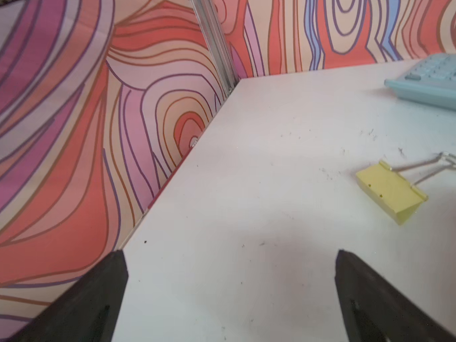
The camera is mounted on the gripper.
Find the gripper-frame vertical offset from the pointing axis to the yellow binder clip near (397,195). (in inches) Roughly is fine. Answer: down by 2 in
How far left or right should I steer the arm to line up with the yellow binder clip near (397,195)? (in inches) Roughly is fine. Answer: right by 6 in
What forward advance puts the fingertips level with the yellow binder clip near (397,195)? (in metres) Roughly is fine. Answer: 0.10 m
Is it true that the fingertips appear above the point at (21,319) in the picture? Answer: yes
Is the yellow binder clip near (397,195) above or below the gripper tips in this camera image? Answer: above
